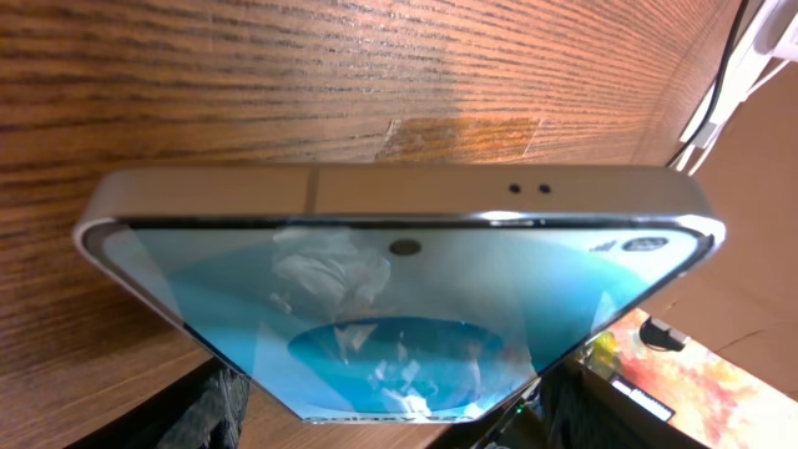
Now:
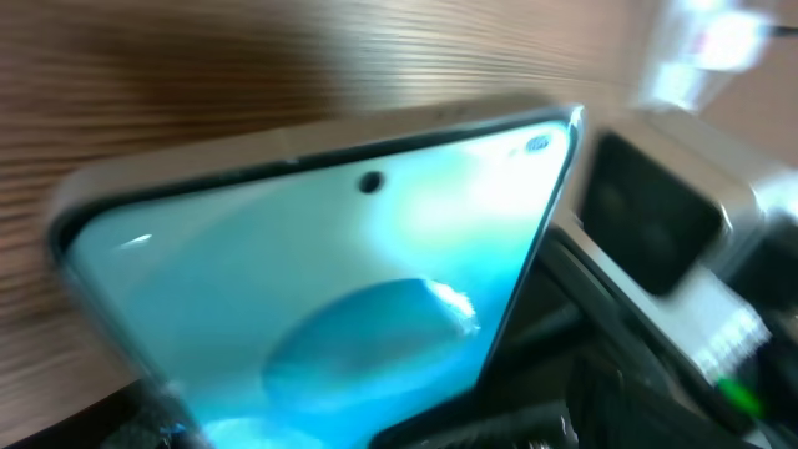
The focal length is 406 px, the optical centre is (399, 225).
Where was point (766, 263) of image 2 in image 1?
out of view
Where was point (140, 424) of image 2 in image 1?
on the gripper
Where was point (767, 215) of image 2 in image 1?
out of view
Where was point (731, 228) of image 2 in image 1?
out of view
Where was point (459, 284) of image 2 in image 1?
moved
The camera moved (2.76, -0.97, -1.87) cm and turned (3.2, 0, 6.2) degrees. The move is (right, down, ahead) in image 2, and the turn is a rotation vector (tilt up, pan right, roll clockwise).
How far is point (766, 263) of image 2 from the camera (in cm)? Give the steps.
Match in image 1: out of view, so can't triangulate
Depth by eye ≈ 9.2 cm
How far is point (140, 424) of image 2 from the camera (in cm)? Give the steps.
Match in image 1: it moves with the camera, so can't triangulate
Depth by eye ≈ 6.7 cm
